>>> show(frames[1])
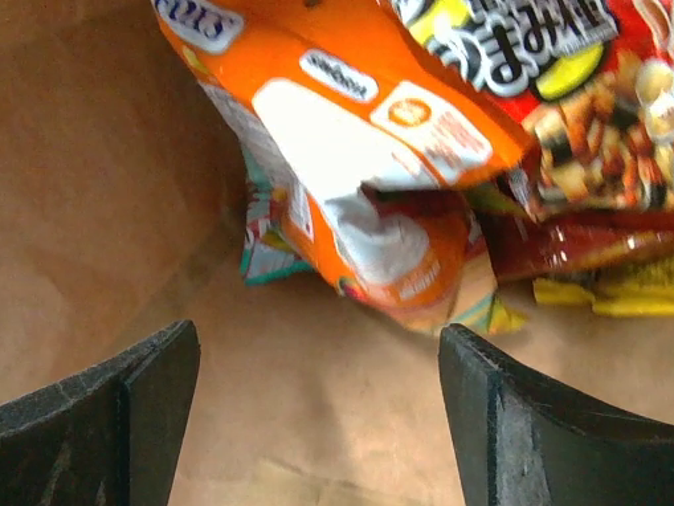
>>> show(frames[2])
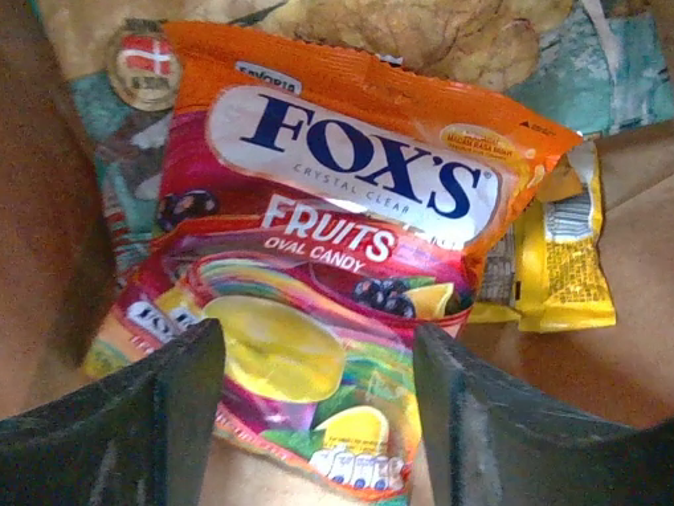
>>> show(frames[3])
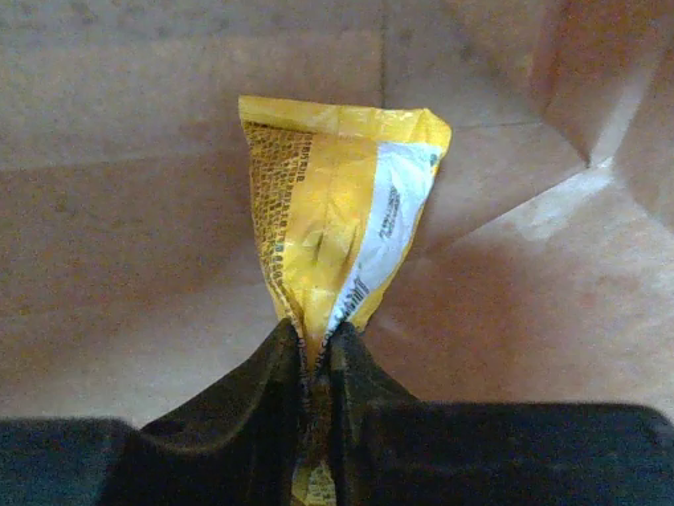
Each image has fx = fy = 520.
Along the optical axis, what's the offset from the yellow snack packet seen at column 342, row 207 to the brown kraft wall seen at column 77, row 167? Approximately 0.053 meters.
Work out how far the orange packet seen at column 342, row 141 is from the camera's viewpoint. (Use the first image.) That's 0.130 meters.
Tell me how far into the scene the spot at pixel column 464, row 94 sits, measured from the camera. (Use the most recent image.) Around 0.238 meters.
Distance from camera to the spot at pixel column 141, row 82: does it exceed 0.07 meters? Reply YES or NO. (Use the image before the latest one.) YES
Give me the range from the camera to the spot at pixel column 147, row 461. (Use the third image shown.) Around 0.041 meters.
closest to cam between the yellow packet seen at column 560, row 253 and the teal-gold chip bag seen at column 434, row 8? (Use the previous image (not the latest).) The teal-gold chip bag sits closer.
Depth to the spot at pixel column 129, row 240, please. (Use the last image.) The depth is 0.190 meters.
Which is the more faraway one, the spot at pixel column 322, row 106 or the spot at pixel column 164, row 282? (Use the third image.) That's the spot at pixel column 164, row 282.
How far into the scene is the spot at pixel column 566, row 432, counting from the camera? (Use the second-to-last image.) 0.069 meters from the camera.
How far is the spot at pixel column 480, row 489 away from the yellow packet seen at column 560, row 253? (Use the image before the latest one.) I get 0.177 meters.
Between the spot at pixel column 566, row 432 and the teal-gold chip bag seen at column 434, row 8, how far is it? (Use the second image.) My estimate is 0.160 meters.
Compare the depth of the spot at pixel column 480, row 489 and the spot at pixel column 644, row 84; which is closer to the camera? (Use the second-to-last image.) The spot at pixel column 480, row 489 is closer to the camera.
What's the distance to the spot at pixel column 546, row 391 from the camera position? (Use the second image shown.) Roughly 0.237 meters from the viewpoint.
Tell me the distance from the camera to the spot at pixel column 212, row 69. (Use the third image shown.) Its depth is about 0.214 meters.
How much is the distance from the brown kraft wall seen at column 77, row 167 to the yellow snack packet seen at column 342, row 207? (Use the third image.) About 0.113 meters.
